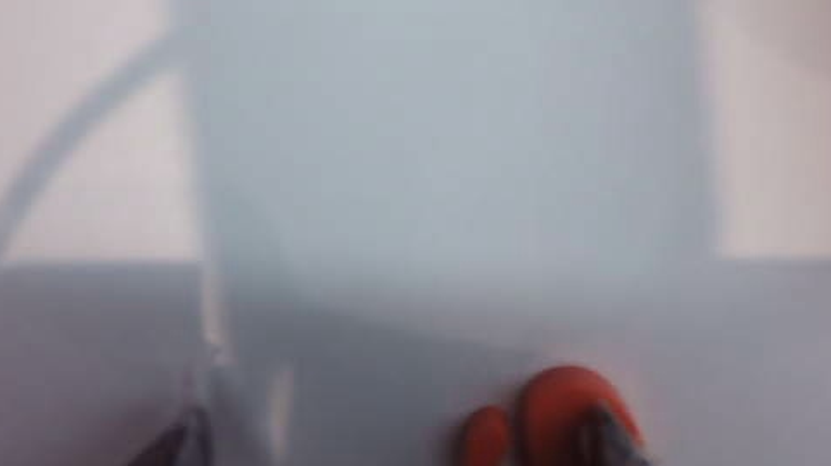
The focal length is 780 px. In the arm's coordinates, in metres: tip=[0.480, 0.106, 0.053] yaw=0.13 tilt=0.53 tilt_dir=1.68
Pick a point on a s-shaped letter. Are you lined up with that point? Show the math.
S-shaped letter: pixel (538, 456)
Going straight down, the gripper lands at: (404, 388)
Gap right in the picture: about 0.018 m
Gap up in the picture: about -0.007 m
Picture right, in the arm's axes = (cos(yaw), sin(yaw)) = (cos(0.13), sin(0.13)) = (0.992, 0.130)
Picture up, in the arm's axes = (-sin(yaw), cos(yaw)) = (-0.130, 0.992)
Move = gap right * picture right + gap up * picture up = 0.018 * (0.992, 0.130) + (-0.007) * (-0.130, 0.992) = (0.019, -0.005) m
Goal = tip + move = (0.480, 0.106) + (0.019, -0.005) = (0.499, 0.101) m
Distance to move = sqrt(0.019^2 + (-0.005)^2) = 0.01965 m
Lined up (within 0.02 m)? 0.01965 < 0.02, so yes
